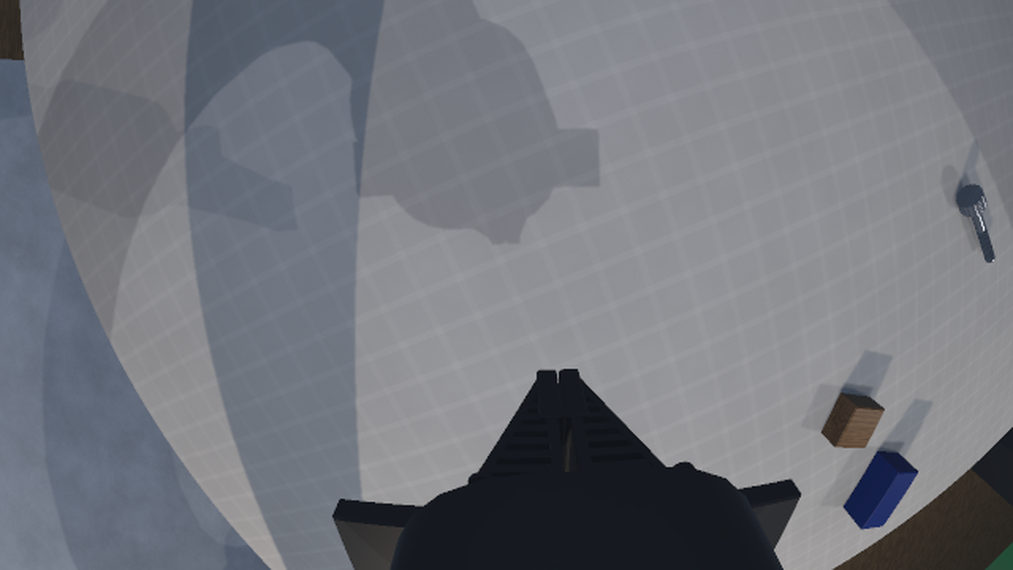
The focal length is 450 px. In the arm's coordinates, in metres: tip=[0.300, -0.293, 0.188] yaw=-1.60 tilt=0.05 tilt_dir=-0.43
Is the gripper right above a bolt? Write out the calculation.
Bolt: at (972, 206)
Spot straight below the gripper: (539, 303)
Offset right in the picture: about 0.296 m
Offset up in the picture: about 0.063 m
Picture right, in the arm's axes = (cos(yaw), sin(yaw)) = (cos(-1.60), sin(-1.60)) = (-0.029, -1.000)
Picture up, in the arm's axes = (-sin(yaw), cos(yaw)) = (1.000, -0.029)
Move = offset right * picture right + offset up * picture up = 0.296 * (-0.029, -1.000) + 0.063 * (1.000, -0.029) = (0.054, -0.298) m
Target = tip + move = (0.300, -0.293) + (0.054, -0.298) = (0.354, -0.591) m
Distance to move = sqrt(0.054^2 + (-0.298)^2) = 0.303 m
Lined up (within 0.02 m)? 0.303 >= 0.02, so no
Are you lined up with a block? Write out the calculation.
Block: at (852, 421)
Spot straight below the gripper: (539, 303)
Offset right in the picture: about 0.203 m
Offset up in the picture: about -0.080 m
Picture right, in the arm's axes = (cos(yaw), sin(yaw)) = (cos(-1.60), sin(-1.60)) = (-0.029, -1.000)
Picture up, in the arm's axes = (-sin(yaw), cos(yaw)) = (1.000, -0.029)
Move = offset right * picture right + offset up * picture up = 0.203 * (-0.029, -1.000) + (-0.080) * (1.000, -0.029) = (-0.086, -0.201) m
Target = tip + move = (0.300, -0.293) + (-0.086, -0.201) = (0.214, -0.494) m
Distance to move = sqrt((-0.086)^2 + (-0.201)^2) = 0.219 m
Lined up (within 0.02 m)? 0.219 >= 0.02, so no
